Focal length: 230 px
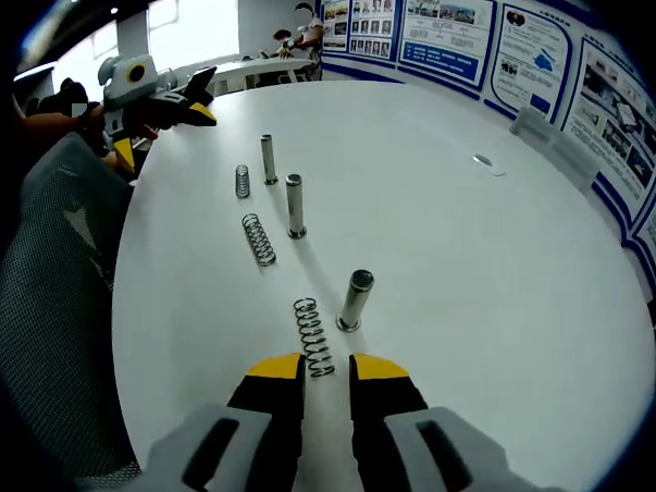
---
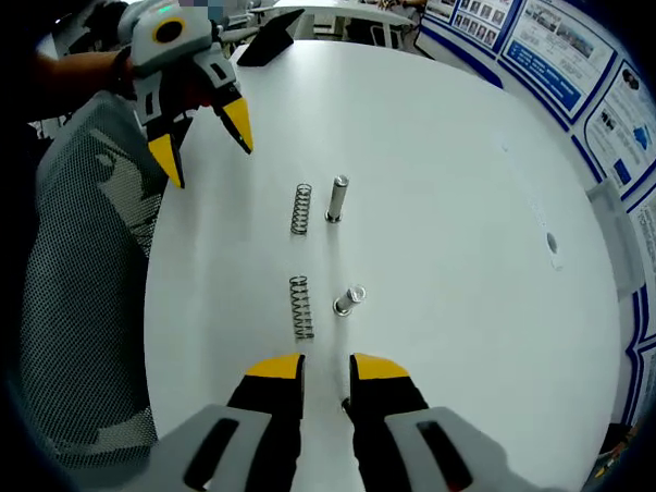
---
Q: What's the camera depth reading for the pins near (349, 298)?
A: Estimated at 0.143 m.
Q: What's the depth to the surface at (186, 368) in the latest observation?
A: About 0.156 m.
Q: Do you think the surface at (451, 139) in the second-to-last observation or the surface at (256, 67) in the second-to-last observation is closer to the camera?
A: Looks like the surface at (451, 139) in the second-to-last observation.
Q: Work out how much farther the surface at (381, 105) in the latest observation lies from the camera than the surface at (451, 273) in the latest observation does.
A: by 0.112 m
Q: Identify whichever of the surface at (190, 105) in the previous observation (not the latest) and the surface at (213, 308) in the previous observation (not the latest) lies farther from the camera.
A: The more distant is the surface at (190, 105) in the previous observation (not the latest).
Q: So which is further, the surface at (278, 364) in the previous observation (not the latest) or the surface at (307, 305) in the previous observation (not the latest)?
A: The surface at (307, 305) in the previous observation (not the latest) is deeper.
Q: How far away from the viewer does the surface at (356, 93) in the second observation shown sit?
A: About 0.338 m from the camera.
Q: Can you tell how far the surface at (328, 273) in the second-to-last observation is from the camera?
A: It's roughly 0.177 m from the lens.
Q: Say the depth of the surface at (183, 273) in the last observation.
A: I'd say 0.191 m.
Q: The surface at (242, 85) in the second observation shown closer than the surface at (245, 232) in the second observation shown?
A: No.
